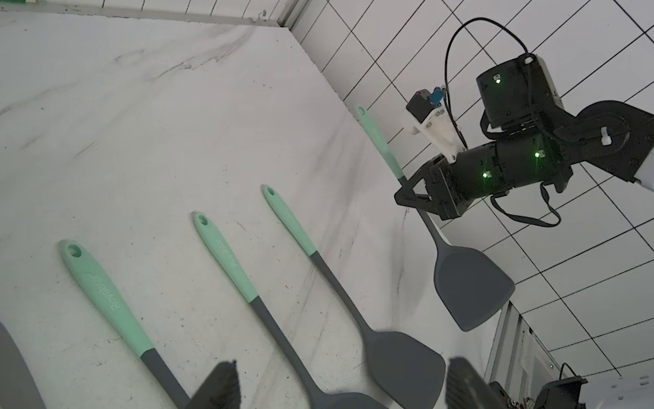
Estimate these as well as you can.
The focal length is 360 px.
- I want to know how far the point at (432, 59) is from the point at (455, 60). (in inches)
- around 1.6 inches
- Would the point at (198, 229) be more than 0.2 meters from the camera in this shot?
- yes
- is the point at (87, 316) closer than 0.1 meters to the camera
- no
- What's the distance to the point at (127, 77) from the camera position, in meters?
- around 0.434 meters
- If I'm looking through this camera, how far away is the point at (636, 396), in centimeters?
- around 36.9 centimeters
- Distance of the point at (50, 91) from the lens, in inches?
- around 14.4 inches
